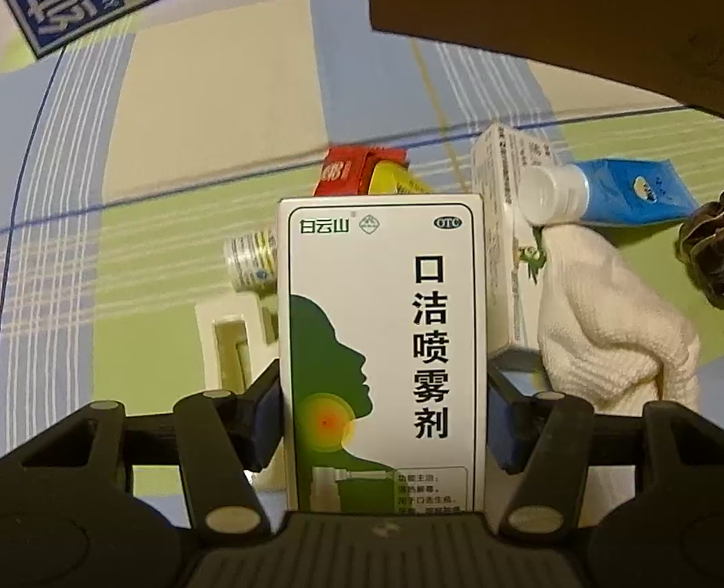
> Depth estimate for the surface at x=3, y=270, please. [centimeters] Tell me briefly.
Looks like 27.3 centimetres.
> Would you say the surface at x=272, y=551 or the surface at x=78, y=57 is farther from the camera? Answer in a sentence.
The surface at x=78, y=57 is farther.
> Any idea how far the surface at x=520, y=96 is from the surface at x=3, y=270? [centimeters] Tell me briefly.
Somewhere around 35.7 centimetres.
